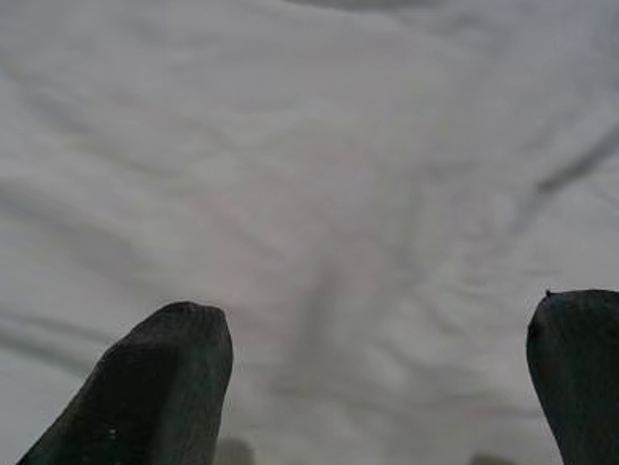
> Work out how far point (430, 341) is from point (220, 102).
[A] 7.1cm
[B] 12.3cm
[B]
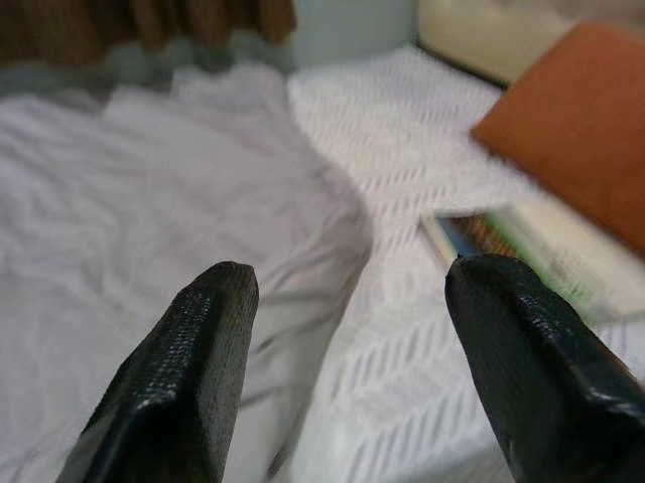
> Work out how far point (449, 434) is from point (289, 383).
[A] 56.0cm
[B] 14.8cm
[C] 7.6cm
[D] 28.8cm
[B]
